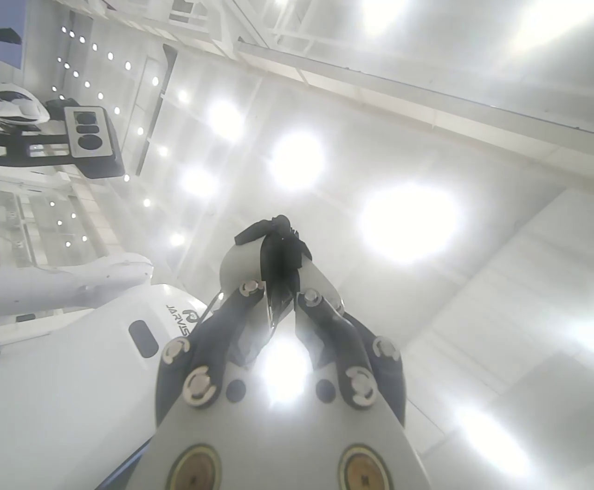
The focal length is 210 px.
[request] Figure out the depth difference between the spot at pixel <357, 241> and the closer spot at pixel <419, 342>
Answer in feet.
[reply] ~1.6 feet
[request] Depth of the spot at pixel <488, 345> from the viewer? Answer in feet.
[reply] ~5.3 feet
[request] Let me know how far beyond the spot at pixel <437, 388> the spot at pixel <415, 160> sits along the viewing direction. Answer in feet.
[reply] ~1.1 feet
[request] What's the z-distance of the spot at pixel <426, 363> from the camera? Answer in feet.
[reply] ~6.2 feet
